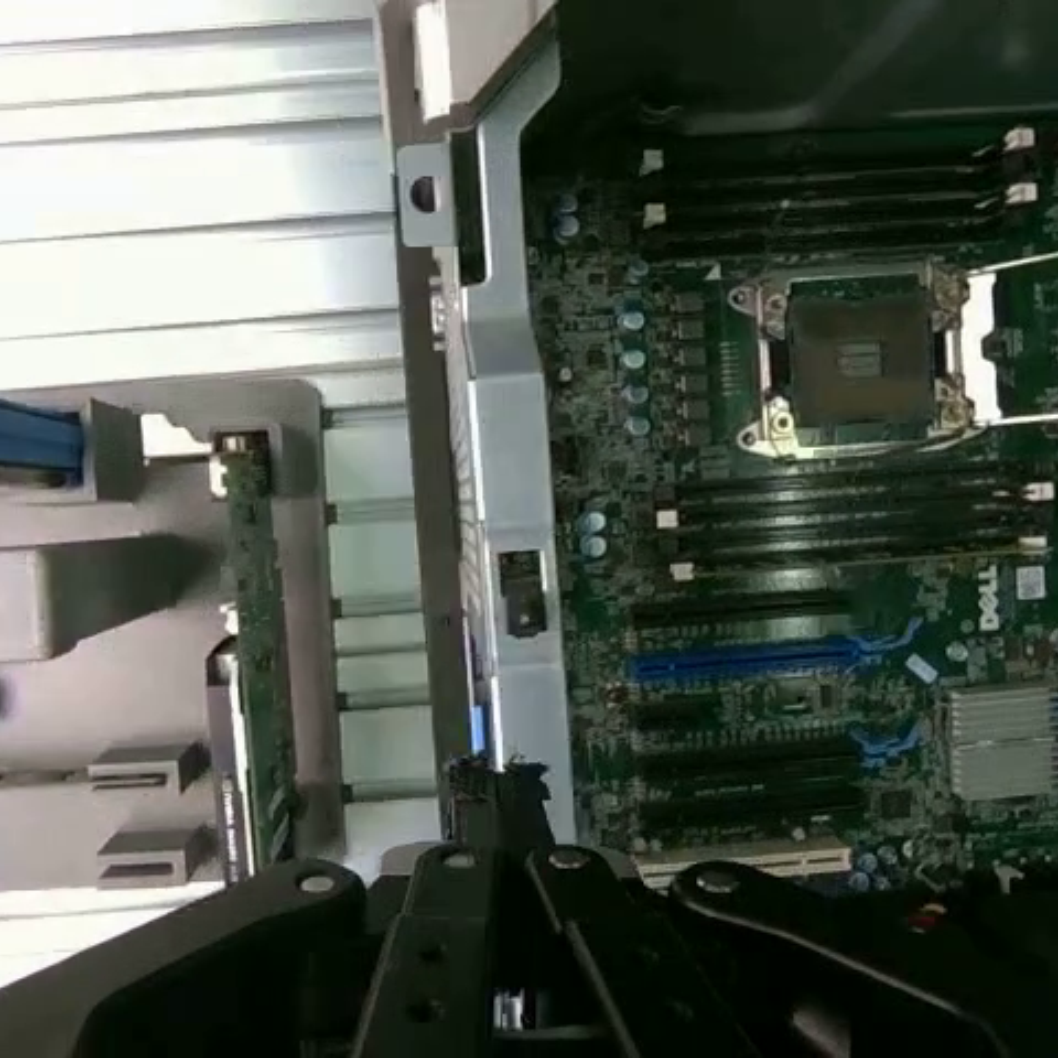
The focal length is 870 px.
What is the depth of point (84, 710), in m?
0.360
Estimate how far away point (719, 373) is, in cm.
34.5
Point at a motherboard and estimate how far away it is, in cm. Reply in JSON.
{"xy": [849, 364], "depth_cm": 34.4}
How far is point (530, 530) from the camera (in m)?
0.197
